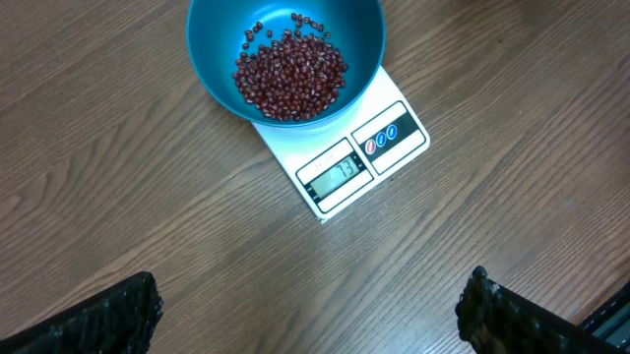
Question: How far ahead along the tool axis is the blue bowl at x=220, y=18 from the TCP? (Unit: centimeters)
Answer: 26.7cm

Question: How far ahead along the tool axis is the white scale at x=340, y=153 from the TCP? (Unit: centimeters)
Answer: 25.0cm

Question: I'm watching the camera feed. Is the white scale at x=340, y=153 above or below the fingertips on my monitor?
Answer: above

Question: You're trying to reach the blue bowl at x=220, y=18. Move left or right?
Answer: left

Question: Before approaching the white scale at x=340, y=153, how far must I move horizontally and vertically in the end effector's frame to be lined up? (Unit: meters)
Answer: right 0.025m; down 0.057m

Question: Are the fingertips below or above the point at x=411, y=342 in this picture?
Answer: above

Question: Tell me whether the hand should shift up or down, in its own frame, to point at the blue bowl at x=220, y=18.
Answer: up

